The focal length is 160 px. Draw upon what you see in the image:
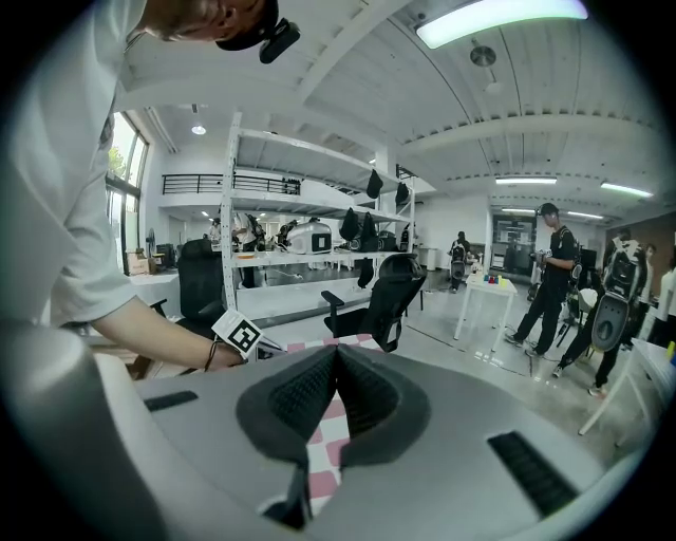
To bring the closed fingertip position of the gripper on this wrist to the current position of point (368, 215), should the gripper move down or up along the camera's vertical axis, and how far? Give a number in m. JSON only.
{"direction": "up", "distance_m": 0.517}

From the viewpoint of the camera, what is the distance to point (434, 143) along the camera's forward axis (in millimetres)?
1836

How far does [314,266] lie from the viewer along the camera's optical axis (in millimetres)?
4492

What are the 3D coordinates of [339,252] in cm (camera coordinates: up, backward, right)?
(15.2, -154.4, 1.2)

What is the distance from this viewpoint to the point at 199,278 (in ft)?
3.58

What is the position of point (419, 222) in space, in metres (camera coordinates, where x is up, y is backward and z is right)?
(1.495, -4.833, 2.700)

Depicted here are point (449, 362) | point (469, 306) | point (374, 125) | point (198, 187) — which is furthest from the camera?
point (198, 187)

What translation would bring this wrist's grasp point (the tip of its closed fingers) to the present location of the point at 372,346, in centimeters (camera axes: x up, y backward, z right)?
(-33.2, -61.7, 17.3)

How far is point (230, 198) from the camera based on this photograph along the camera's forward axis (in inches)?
31.23

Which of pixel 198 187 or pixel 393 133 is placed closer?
pixel 393 133

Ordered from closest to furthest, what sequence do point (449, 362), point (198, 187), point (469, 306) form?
point (449, 362), point (469, 306), point (198, 187)

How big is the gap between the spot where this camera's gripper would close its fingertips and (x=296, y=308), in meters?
1.12

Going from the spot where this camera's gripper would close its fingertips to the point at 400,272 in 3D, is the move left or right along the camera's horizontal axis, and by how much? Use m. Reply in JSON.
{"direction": "right", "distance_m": 0.410}

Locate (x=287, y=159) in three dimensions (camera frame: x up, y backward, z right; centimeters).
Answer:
(90.7, -114.7, -42.2)

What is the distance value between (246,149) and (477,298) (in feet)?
14.49

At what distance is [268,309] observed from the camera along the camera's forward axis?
1.06 metres

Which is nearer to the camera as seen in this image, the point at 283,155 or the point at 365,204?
the point at 283,155

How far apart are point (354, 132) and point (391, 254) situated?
1.68 meters

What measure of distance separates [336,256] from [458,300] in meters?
2.98

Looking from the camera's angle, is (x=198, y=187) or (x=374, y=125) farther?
(x=198, y=187)

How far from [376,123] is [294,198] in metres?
1.97

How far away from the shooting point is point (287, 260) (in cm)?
106.8

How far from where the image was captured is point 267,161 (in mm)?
1152

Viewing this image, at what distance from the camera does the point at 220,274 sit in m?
1.14

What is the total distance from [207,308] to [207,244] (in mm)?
553

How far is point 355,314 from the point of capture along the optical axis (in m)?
1.49

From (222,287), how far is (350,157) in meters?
1.54
